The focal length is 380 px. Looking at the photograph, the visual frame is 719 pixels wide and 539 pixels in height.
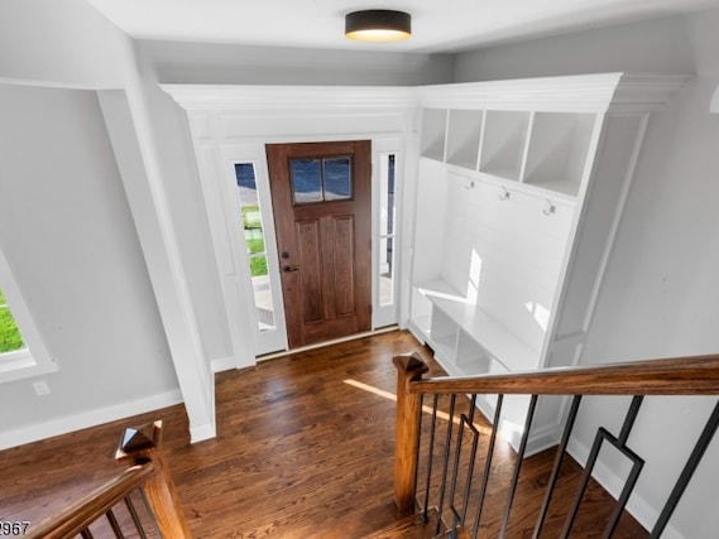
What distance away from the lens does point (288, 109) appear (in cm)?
278

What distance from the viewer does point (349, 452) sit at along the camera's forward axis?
2601mm

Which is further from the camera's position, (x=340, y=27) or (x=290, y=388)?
(x=290, y=388)

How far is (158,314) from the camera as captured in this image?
2.76m

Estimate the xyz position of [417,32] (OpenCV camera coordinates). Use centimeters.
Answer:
(32, -129, 205)

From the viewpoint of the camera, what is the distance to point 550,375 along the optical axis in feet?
2.88

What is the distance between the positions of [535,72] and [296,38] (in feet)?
4.85

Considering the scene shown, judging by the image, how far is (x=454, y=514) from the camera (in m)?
1.48

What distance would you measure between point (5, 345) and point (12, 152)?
1.31 m

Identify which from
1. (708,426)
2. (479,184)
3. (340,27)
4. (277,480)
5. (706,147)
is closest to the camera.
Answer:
(708,426)

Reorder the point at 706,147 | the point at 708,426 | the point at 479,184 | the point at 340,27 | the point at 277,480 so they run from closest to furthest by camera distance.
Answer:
1. the point at 708,426
2. the point at 706,147
3. the point at 340,27
4. the point at 277,480
5. the point at 479,184

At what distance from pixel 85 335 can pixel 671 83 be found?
358cm

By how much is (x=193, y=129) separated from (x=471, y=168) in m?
1.93

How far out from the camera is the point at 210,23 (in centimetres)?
189

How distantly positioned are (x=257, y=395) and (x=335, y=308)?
3.36ft

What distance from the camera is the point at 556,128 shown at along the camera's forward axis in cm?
212

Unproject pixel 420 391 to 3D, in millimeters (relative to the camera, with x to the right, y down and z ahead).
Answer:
(246, 495, 1523)

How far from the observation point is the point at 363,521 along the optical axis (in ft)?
6.86

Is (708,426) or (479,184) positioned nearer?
(708,426)

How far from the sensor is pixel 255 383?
10.7 ft

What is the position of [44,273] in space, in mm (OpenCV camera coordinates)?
(-1944, 25, 2379)

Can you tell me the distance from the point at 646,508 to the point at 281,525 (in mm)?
2063
